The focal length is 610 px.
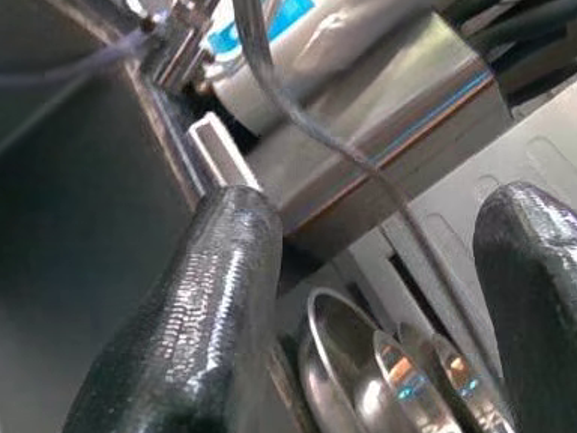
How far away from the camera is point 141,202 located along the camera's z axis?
18.45 inches

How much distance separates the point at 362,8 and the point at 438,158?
0.15m

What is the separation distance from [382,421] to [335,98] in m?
0.28

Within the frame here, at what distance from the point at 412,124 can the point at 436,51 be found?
0.07 m

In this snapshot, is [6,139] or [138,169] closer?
[138,169]

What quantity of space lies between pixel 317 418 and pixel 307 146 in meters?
0.25

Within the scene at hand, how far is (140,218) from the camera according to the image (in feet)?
1.52

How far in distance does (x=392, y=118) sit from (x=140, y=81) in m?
0.22

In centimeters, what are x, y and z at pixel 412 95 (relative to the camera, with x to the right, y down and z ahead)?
(10.7, -10.4, 50.0)

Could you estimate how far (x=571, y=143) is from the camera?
0.75m

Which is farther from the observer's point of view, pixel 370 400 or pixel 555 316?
pixel 370 400

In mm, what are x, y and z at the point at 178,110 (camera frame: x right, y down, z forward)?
(-95, -93, 524)

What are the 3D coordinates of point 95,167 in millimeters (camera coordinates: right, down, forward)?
(-157, -41, 499)

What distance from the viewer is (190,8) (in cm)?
36.1

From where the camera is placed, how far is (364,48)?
0.53m

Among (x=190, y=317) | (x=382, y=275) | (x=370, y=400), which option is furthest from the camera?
(x=382, y=275)

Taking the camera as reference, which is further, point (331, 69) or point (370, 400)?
point (331, 69)

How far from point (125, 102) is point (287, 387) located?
10.83 inches

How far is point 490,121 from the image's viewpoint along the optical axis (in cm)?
53.7

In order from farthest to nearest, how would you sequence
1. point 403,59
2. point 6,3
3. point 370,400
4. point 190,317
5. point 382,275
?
1. point 382,275
2. point 403,59
3. point 6,3
4. point 370,400
5. point 190,317

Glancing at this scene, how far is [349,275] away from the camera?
0.69 meters

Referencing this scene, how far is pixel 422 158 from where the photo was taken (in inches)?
21.04

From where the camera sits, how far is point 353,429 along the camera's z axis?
0.35 meters
